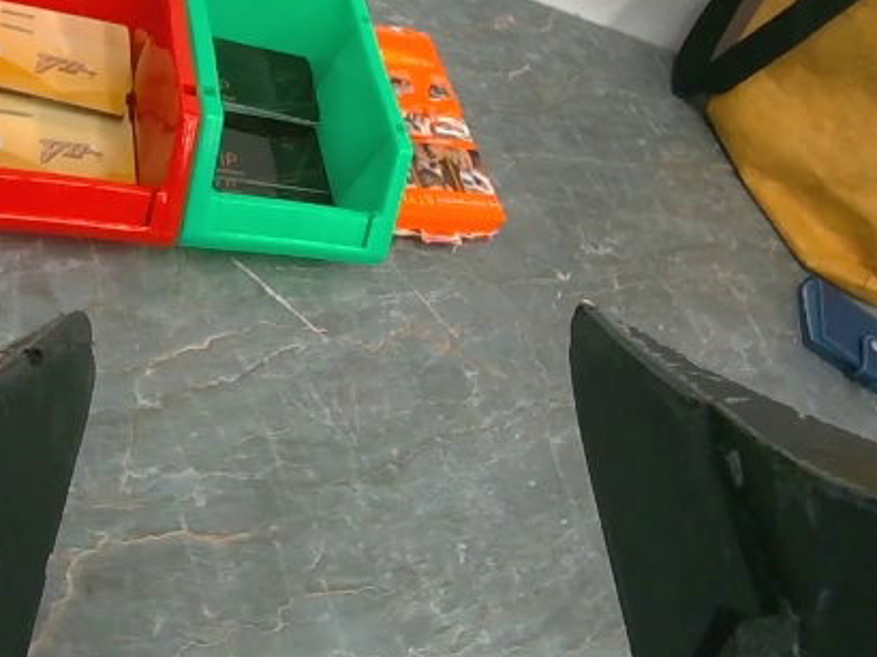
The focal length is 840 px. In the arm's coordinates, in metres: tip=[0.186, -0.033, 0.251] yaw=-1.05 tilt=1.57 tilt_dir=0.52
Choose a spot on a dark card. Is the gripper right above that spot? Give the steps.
Dark card: at (268, 82)
Going straight down, the gripper lands at: (65, 651)
Offset right in the picture ≈ 0.055 m
Offset up in the picture ≈ 0.336 m
Picture right, in the arm's axes = (cos(yaw), sin(yaw)) = (cos(-1.05), sin(-1.05)) = (0.498, -0.867)
Picture up, in the arm's axes = (-sin(yaw), cos(yaw)) = (0.867, 0.498)
Move = offset right × picture right + offset up × picture up = 0.055 × (0.498, -0.867) + 0.336 × (0.867, 0.498) = (0.319, 0.120) m
New position = tip + move = (0.186, -0.033) + (0.319, 0.120) = (0.505, 0.087) m
Distance to move = √(0.319² + 0.120²) = 0.341 m
Lined up (within 0.02 m)? 0.341 ≥ 0.02, so no
